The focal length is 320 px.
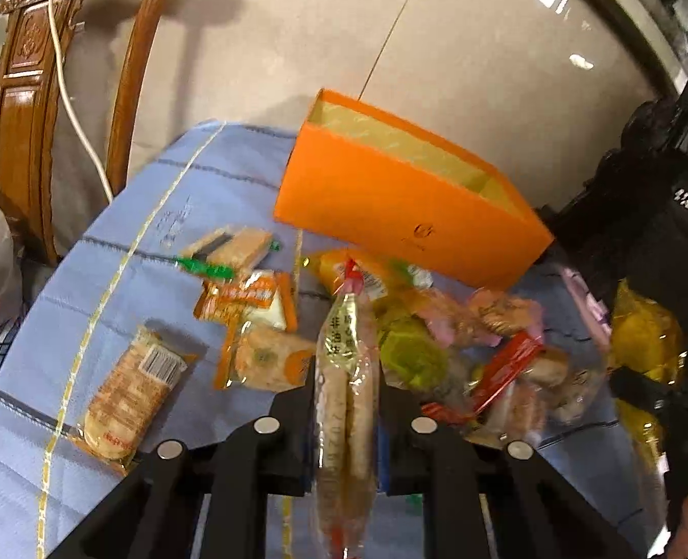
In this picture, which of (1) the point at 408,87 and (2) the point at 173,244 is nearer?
(2) the point at 173,244

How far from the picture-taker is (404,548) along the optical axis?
15.2 centimetres

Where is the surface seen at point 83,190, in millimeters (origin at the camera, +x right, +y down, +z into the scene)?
(-615, -218, 533)

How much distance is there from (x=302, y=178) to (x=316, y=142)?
0.042 metres

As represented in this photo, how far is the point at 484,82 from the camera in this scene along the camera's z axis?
1.358 feet

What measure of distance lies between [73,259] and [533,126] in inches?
27.35

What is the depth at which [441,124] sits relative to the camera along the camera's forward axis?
1.564ft

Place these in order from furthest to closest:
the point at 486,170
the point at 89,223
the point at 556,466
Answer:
the point at 89,223, the point at 486,170, the point at 556,466

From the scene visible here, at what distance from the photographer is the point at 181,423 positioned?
16.4cm

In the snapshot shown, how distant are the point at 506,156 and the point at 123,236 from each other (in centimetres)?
60.9

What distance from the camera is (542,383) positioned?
264 millimetres

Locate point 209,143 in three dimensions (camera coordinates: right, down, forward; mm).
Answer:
(-198, -202, 404)

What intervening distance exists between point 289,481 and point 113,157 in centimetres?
44.6

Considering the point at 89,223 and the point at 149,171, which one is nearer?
the point at 149,171

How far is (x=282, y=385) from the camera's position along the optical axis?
7.79 inches

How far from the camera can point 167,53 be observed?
1.199ft

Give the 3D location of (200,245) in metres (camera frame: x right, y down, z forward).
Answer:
(-0.107, -0.026, 0.218)

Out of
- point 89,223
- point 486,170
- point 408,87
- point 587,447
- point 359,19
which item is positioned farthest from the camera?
point 89,223

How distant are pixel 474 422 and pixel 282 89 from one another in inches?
20.24

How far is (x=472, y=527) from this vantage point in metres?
0.038

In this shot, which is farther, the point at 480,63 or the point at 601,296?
the point at 601,296

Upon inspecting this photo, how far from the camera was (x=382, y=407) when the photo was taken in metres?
0.079

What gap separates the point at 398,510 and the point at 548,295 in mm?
478
